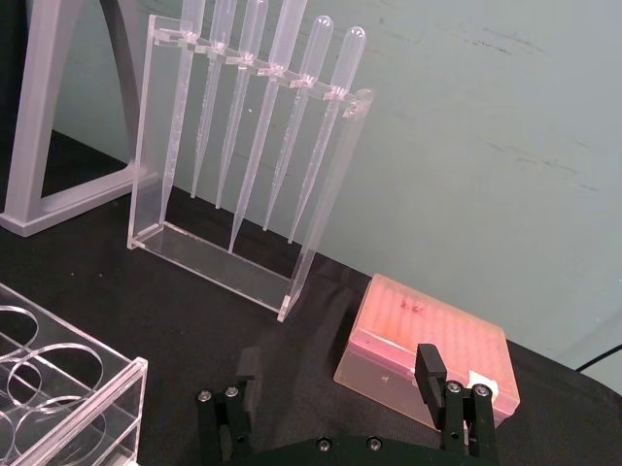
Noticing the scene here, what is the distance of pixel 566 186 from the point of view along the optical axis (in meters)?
0.579

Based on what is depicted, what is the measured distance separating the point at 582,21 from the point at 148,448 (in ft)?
2.131

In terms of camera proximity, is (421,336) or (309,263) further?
(309,263)

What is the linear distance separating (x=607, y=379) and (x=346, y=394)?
2.499ft

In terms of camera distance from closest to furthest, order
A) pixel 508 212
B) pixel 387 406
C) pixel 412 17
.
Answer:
1. pixel 387 406
2. pixel 412 17
3. pixel 508 212

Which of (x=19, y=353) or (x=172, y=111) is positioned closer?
(x=19, y=353)

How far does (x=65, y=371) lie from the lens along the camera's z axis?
225mm

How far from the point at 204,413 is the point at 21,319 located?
0.607 ft

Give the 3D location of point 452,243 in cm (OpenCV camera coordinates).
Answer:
(25.2, 1.7, 67.8)

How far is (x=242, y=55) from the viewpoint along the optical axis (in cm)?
25.7

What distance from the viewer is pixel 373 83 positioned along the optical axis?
59.8cm

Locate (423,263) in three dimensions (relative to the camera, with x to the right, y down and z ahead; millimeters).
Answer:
(211, 56, 715)

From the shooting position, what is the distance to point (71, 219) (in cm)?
33.6

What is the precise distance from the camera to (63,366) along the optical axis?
22.7cm

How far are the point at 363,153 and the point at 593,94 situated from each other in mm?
330

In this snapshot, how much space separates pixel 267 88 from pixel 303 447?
0.224 meters

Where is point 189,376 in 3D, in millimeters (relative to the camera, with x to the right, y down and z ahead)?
(-78, 92, 245)

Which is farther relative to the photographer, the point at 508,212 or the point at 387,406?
the point at 508,212

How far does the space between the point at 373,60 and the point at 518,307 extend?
1.645 feet

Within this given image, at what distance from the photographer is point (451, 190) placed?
2.091 ft

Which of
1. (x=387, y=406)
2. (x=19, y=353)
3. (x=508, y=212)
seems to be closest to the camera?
(x=19, y=353)

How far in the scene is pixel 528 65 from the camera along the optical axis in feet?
1.723

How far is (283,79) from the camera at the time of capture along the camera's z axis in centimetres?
25.0
